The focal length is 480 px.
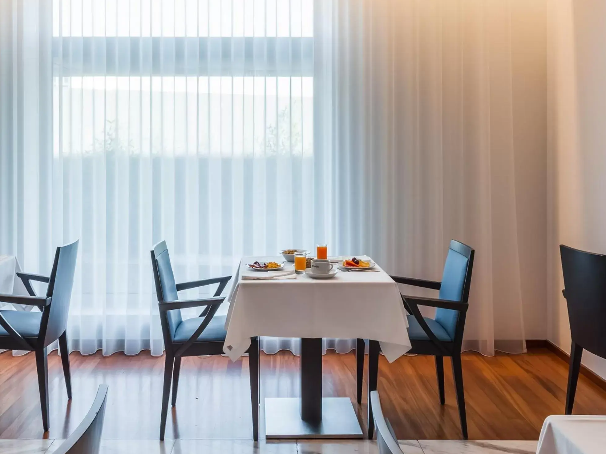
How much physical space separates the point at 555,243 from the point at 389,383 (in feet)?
5.21

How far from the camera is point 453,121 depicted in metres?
3.35

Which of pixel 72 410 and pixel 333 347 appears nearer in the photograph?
pixel 72 410

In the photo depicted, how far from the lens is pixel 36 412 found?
245cm

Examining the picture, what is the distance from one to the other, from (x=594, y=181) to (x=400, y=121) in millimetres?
1261

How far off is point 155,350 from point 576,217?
2.94m

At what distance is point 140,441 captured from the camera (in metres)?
2.19

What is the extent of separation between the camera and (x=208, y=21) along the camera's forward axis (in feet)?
10.8

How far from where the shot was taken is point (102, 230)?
3365 mm

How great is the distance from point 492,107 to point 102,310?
10.2 feet

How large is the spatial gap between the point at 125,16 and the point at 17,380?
2471mm

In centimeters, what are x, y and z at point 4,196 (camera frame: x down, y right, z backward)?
(-21, -208, -332)

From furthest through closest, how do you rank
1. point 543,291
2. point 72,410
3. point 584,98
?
point 543,291 → point 584,98 → point 72,410

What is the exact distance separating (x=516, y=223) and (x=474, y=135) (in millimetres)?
714

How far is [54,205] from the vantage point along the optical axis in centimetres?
336

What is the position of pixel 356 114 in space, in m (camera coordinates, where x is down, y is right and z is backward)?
(-0.79, 0.37, -3.35)

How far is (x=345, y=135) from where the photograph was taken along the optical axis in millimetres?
3354

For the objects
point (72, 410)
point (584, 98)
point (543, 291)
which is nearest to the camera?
point (72, 410)

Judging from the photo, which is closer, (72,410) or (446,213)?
(72,410)

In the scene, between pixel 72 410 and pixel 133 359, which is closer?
pixel 72 410

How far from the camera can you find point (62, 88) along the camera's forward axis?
3.31 meters

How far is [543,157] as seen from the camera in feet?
11.3

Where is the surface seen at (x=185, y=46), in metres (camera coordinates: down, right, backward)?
(-1.25, -0.81, -3.29)
